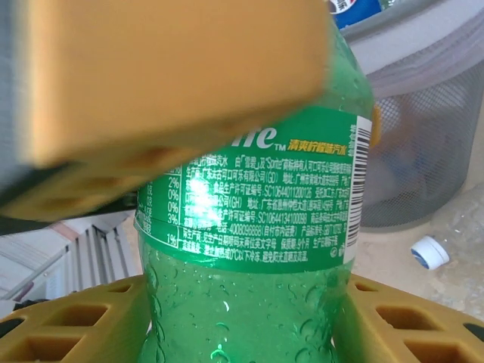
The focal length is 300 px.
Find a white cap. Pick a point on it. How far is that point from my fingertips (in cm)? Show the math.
Where the fingertips would meet: pixel (242, 287), depth ≈ 9.4 cm
White cap: pixel (430, 252), depth ≈ 30.2 cm
Ahead = object depth − fingertip depth = 30.2 − 9.4 = 20.8 cm
Right of the fingertips ≈ 19.4 cm
Down from the fingertips ≈ 4.0 cm
Distance = √(ahead² + right² + down²) = √(20.8² + 19.4² + 4.0²) = 28.7 cm
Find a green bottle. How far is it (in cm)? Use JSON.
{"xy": [249, 228], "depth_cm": 5.6}
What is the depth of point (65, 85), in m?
0.031
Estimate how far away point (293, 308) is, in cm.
6.0
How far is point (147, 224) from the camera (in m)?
0.064
